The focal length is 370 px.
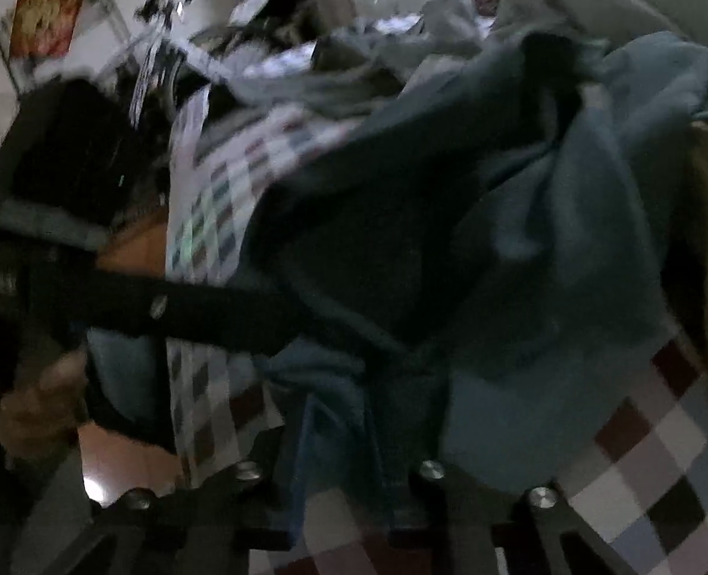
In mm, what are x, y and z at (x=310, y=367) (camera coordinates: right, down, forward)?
(-16, 30, 133)

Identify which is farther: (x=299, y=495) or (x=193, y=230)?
(x=193, y=230)

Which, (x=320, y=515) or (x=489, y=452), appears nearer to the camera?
(x=489, y=452)

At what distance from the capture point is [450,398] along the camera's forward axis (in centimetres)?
11.8

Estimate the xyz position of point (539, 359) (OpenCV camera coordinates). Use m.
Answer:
(0.066, 0.025, 0.116)

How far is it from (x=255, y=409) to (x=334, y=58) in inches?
19.10

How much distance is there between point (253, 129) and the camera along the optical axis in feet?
1.32

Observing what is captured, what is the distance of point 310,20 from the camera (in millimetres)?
1393

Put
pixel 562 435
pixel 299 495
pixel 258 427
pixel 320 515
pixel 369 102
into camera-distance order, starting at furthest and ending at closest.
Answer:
pixel 369 102
pixel 258 427
pixel 320 515
pixel 562 435
pixel 299 495

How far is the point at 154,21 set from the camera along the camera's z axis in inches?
40.78

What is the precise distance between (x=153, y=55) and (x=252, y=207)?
1.41m

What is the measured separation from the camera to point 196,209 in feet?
1.21

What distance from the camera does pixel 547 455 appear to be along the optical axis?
101 millimetres

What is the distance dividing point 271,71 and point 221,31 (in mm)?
976

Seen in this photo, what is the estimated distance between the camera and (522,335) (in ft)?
0.40

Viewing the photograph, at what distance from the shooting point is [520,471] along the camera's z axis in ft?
0.33

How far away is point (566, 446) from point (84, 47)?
2349 mm

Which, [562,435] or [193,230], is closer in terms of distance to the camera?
[562,435]

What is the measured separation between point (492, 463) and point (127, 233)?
1776 mm

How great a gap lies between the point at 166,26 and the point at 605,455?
1.82 m

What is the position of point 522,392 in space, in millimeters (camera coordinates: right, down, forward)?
(58, 35, 113)

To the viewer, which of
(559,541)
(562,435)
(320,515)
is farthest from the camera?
(320,515)

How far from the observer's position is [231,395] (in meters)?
0.18
